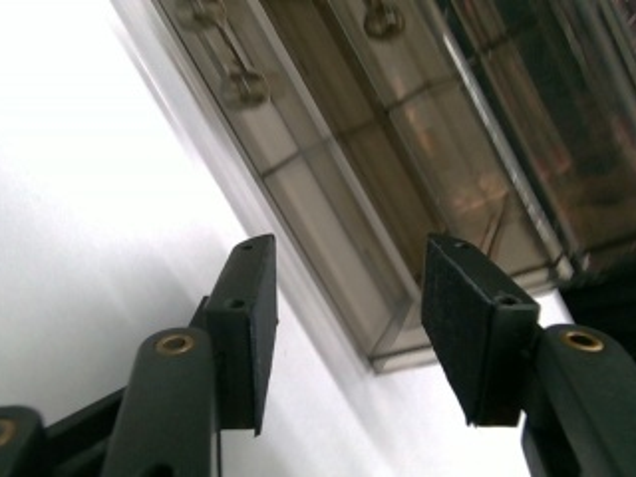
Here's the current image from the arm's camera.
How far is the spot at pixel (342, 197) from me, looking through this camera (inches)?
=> 6.7 inches or so.
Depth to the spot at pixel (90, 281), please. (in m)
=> Looks like 0.093 metres.
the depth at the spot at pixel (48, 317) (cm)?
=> Roughly 8.4 centimetres.
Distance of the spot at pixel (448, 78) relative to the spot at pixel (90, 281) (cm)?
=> approx 11.9 centimetres
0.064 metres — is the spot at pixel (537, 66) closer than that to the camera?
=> no
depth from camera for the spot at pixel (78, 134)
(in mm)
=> Maybe 102 millimetres.
